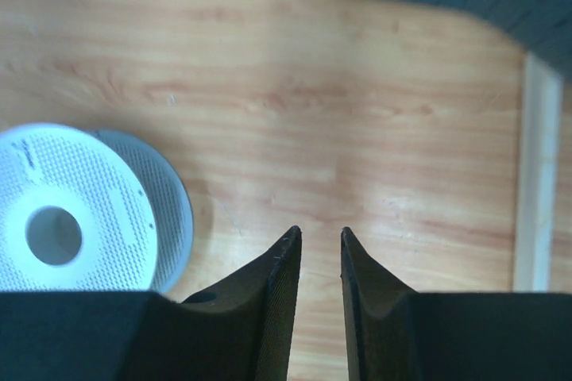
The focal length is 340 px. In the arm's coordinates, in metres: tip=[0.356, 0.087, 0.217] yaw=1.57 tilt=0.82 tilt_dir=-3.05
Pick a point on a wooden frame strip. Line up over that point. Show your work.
Wooden frame strip: pixel (538, 174)
Spot straight below the gripper: (348, 198)
Error right in the image ≈ 0.165 m
Error up in the image ≈ 0.025 m
Image right, in the arm's axes = (cos(yaw), sin(yaw)) = (cos(1.57), sin(1.57)) = (0.001, 1.000)
Image up, in the arm's axes = (-sin(yaw), cos(yaw)) = (-1.000, 0.001)
Move = error right × image right + error up × image up = 0.165 × (0.001, 1.000) + 0.025 × (-1.000, 0.001) = (-0.025, 0.165) m
New position = tip + move = (0.356, 0.087) + (-0.025, 0.165) = (0.331, 0.252) m
Length of the move = √((-0.025)² + 0.165²) = 0.167 m
Lined up before moving (within 0.02 m)? 0.167 ≥ 0.02, so no
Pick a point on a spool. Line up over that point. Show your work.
Spool: pixel (75, 207)
Spot straight below the gripper: (348, 198)
Error right in the image ≈ -0.237 m
Error up in the image ≈ -0.005 m
Image right, in the arm's axes = (cos(yaw), sin(yaw)) = (cos(1.57), sin(1.57)) = (0.001, 1.000)
Image up, in the arm's axes = (-sin(yaw), cos(yaw)) = (-1.000, 0.001)
Move = error right × image right + error up × image up = -0.237 × (0.001, 1.000) + (-0.005) × (-1.000, 0.001) = (0.005, -0.237) m
New position = tip + move = (0.356, 0.087) + (0.005, -0.237) = (0.361, -0.150) m
Length of the move = √(0.005² + (-0.237)²) = 0.237 m
Lined up before moving (within 0.02 m)? 0.237 ≥ 0.02, so no
